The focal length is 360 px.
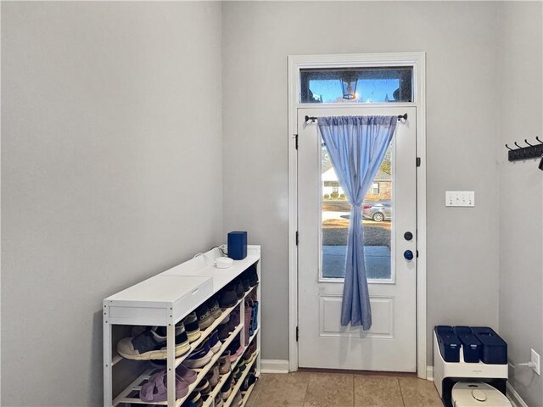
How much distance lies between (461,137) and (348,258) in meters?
1.20

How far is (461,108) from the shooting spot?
105 inches

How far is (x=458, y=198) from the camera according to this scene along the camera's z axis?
2.66 meters

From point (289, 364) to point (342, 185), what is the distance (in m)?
1.44

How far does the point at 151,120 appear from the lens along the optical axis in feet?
5.90

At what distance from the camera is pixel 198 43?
2395mm

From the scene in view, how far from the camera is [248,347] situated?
8.22 ft

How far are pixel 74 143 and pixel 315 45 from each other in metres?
2.09

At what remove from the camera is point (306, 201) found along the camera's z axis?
282 cm

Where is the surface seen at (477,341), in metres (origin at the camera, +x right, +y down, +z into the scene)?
(1.35, 0.91, 2.40)

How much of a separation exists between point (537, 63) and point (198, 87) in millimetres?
2038

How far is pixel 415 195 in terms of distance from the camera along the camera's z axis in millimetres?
2709

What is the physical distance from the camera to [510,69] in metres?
2.44

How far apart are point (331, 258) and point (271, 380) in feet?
3.32

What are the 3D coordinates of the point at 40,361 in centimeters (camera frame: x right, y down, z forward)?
(-72, 50, 114)

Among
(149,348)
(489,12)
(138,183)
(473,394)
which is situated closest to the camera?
(149,348)

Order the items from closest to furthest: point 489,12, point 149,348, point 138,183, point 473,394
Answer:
point 149,348 < point 138,183 < point 473,394 < point 489,12

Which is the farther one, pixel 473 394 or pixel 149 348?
pixel 473 394

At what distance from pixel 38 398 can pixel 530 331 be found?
2.52 metres

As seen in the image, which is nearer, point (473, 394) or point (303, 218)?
point (473, 394)

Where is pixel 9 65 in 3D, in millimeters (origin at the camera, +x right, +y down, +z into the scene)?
(-740, -390, 1031)

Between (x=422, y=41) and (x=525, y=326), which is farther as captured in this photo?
(x=422, y=41)

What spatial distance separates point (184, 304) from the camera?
4.58ft
